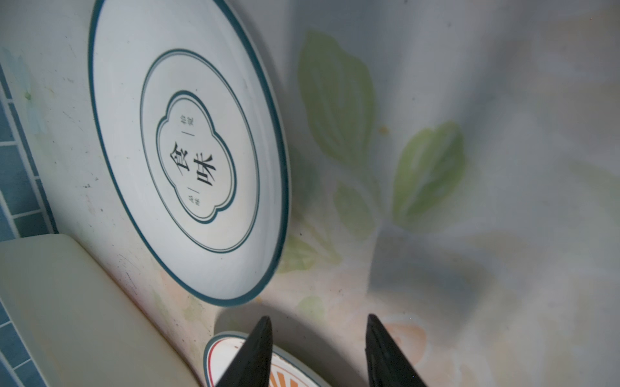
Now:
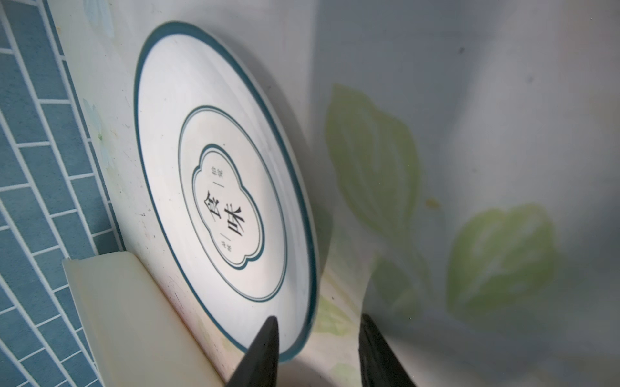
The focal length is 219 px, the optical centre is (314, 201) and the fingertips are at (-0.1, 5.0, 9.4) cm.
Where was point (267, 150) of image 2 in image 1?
[245, 88]
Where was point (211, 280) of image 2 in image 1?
[175, 240]
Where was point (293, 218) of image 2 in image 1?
[269, 155]
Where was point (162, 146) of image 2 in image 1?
[122, 96]
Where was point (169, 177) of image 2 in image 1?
[128, 132]
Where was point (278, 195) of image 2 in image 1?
[253, 135]
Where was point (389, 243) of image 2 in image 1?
[350, 170]
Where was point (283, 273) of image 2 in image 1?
[253, 217]
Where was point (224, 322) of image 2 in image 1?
[189, 280]
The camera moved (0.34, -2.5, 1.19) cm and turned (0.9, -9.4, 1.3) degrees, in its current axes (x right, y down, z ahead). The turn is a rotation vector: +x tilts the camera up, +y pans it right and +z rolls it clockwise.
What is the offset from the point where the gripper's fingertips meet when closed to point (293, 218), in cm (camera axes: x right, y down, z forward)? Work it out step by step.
In image 1: (269, 155)
Lens distortion: small, but non-square pixels can throw off triangulation
Depth by eye ≈ 9.4 cm
Right of the camera = (x − centre x) × depth ÷ focal length = (293 − 314) × 9.4 ÷ 219 = -0.9 cm
Down from the camera = (y − centre y) × depth ÷ focal length = (218 − 201) × 9.4 ÷ 219 = 0.7 cm
From the fingertips = (right, down, depth) − fingertips = (-0.9, 0.7, 9.4) − (-0.1, 5.0, 9.4) = (-0.8, -4.3, 0.0) cm
Between the fingers? no
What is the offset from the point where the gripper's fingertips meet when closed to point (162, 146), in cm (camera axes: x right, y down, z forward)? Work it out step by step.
In image 1: (122, 96)
Lens distortion: small, but non-square pixels can throw off triangulation
Depth by eye ≈ 16.3 cm
Right of the camera ≈ -11.4 cm
Down from the camera ≈ -3.8 cm
From the fingertips = (right, down, depth) − fingertips = (-11.4, -3.8, 16.3) − (-0.1, 5.0, 9.4) = (-11.3, -8.8, 6.9) cm
Between the fingers? no
